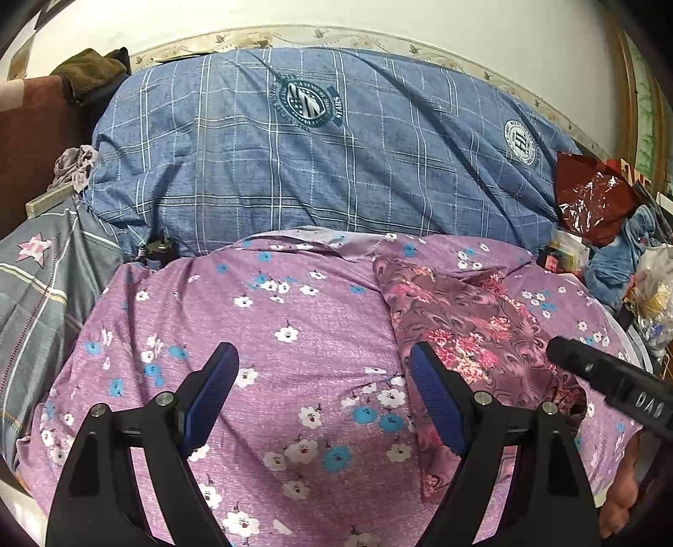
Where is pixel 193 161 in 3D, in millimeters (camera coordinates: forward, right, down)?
(410, -243, -214)

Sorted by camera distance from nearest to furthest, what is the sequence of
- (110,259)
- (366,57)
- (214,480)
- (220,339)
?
(214,480) → (220,339) → (110,259) → (366,57)

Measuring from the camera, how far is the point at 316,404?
0.680ft

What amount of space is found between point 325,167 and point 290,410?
388 millimetres

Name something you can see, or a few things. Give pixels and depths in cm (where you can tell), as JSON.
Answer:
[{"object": "bare purple flowered sheet", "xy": [253, 328], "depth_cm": 28.1}, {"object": "blue checked duvet", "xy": [320, 143], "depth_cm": 42.3}, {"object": "red plastic bag", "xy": [593, 198]}]

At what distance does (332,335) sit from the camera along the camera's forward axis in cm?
27.6

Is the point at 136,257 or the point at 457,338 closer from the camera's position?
the point at 457,338

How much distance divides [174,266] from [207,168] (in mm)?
186

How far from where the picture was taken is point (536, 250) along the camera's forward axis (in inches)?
20.48

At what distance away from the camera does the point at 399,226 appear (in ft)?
1.548

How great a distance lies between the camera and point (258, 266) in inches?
15.80

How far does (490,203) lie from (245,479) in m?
0.620

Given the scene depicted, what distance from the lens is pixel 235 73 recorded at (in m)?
0.378

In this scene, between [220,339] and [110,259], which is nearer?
[220,339]

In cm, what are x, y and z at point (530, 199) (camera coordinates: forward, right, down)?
(46.7, 51.1, -18.6)

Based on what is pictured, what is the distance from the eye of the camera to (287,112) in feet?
1.318

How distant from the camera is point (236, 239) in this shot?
454mm

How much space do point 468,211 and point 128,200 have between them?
2.260 feet
